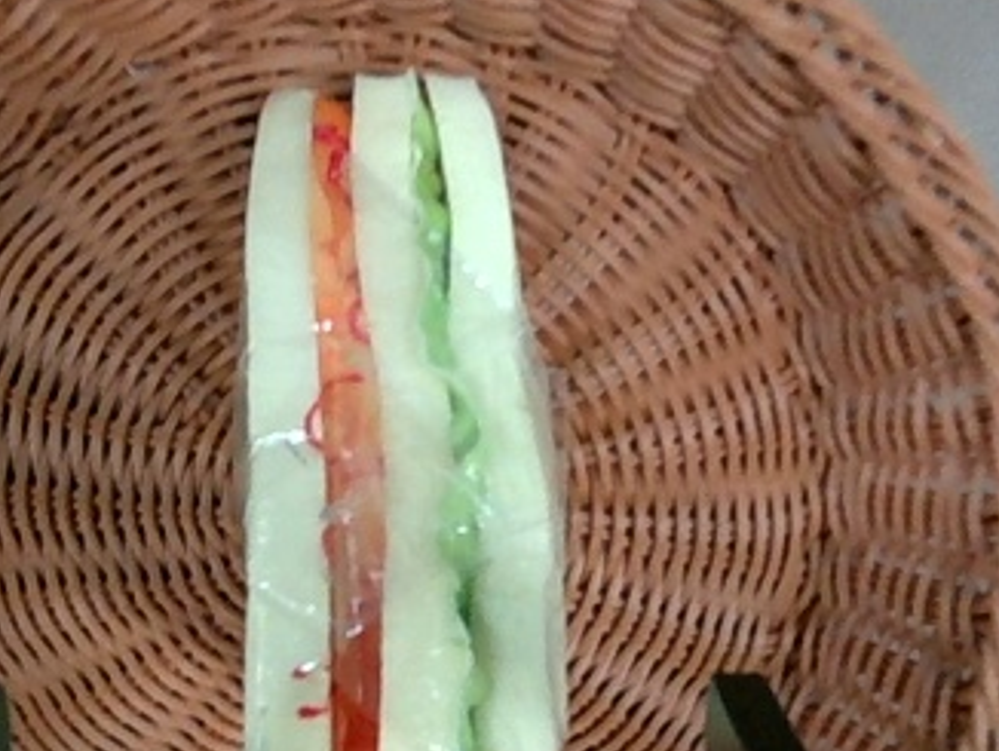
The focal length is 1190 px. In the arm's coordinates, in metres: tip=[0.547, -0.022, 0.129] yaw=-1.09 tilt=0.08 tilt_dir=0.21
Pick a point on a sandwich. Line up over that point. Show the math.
Sandwich: at (390, 516)
Spot straight below the gripper: (439, 661)
Offset right in the picture ≈ -0.008 m
Offset up in the picture ≈ 0.017 m
Picture right, in the arm's axes = (cos(yaw), sin(yaw)) = (cos(-1.09), sin(-1.09)) = (0.462, -0.887)
Picture up, in the arm's axes = (-sin(yaw), cos(yaw)) = (0.887, 0.462)
Move = offset right × picture right + offset up × picture up = -0.008 × (0.462, -0.887) + 0.017 × (0.887, 0.462) = (0.011, 0.015) m
Target = tip + move = (0.547, -0.022) + (0.011, 0.015) = (0.558, -0.007) m
Length of the move = √(0.011² + 0.015²) = 0.019 m
Already lined up (within 0.02 m)? 0.019 < 0.02, so yes
